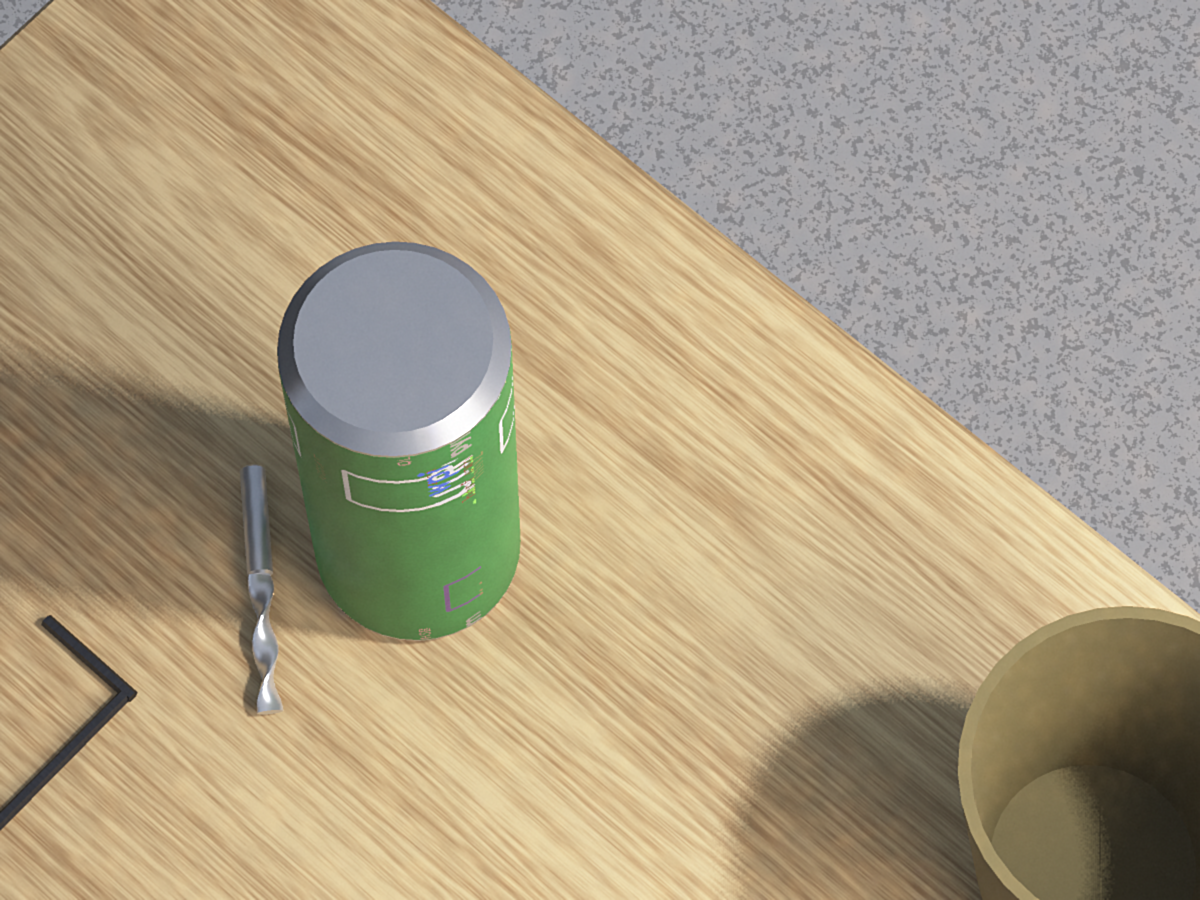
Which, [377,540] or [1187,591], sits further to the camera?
[1187,591]

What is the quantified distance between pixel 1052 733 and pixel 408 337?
0.198 metres

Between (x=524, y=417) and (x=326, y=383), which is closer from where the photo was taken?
(x=326, y=383)

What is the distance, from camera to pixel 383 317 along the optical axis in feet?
2.671

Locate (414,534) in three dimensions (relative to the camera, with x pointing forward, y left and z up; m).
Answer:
(0.852, 0.044, -0.020)

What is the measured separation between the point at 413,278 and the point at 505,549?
0.347ft

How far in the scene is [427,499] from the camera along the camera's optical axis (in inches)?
32.79

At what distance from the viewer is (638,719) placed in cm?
91.9

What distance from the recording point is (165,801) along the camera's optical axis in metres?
0.910

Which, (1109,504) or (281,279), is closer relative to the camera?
(281,279)

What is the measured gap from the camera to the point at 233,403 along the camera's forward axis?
951mm

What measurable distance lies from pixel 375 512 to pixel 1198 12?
108.5cm

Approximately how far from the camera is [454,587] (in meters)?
0.892

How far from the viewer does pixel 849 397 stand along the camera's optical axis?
0.953m

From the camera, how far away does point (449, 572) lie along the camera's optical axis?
2.891 ft

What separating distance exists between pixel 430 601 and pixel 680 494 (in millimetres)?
83

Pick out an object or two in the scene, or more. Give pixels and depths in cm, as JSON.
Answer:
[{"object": "can", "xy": [404, 437], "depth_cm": 80.4}]

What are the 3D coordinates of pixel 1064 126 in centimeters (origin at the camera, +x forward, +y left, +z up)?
(181.2, -23.3, 16.2)
